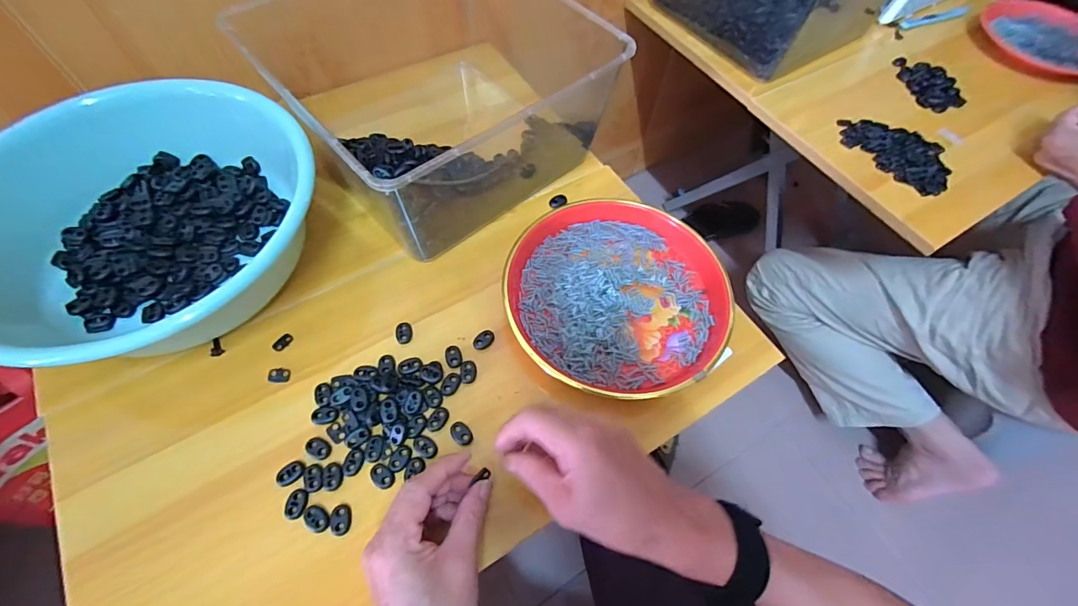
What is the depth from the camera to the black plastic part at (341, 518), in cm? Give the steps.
Edges: (340, 504), (340, 536)
Actual span across the view ≈ 2.5 cm
Apparent span = 536 - 504 = 32 px
Focal length ≈ 460 px
Depth = focal length × actual span / apparent span = 460 × 2.5 / 32 = 35.9 cm
